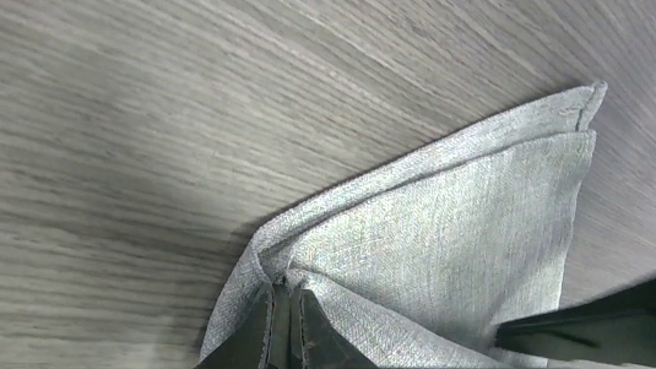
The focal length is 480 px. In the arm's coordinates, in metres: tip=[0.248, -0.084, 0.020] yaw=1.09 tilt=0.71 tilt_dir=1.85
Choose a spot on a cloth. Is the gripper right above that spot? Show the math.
Cloth: at (438, 247)
Going straight down, the gripper lands at: (273, 284)
Gap right in the image ≈ 0.075 m
Gap up in the image ≈ -0.004 m
Image right, in the arm's axes = (cos(yaw), sin(yaw)) = (cos(1.09), sin(1.09)) = (0.462, 0.887)
Image up, in the arm's axes = (-sin(yaw), cos(yaw)) = (-0.887, 0.462)
Move = gap right * image right + gap up * image up = 0.075 * (0.462, 0.887) + (-0.004) * (-0.887, 0.462) = (0.038, 0.065) m
Target = tip + move = (0.248, -0.084) + (0.038, 0.065) = (0.286, -0.019) m
Distance to move = sqrt(0.038^2 + 0.065^2) = 0.075 m
Lined up (within 0.02 m)? 0.075 >= 0.02, so no
